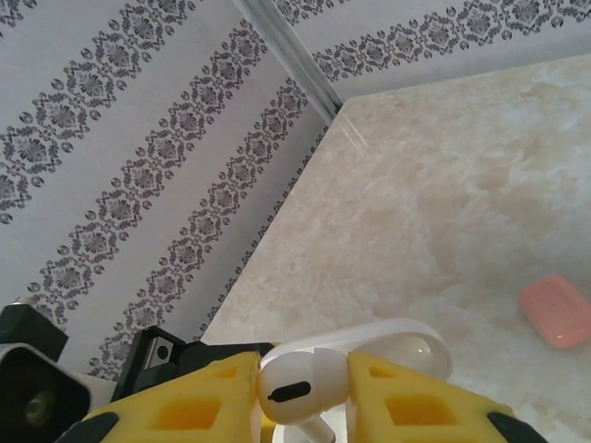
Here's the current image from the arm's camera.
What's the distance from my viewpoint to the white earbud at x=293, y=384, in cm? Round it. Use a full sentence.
The depth of the white earbud at x=293, y=384 is 8 centimetres.
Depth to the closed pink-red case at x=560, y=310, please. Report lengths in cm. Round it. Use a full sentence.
The closed pink-red case at x=560, y=310 is at a depth of 31 centimetres.
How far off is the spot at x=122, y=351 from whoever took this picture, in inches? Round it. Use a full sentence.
The spot at x=122, y=351 appears at a camera distance of 24 inches.
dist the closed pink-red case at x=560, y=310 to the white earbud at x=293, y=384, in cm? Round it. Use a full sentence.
Going straight from the closed pink-red case at x=560, y=310 to the white earbud at x=293, y=384 covers 32 centimetres.
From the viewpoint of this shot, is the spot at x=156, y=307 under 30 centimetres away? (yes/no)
No.
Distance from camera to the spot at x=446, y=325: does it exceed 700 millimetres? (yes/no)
No.
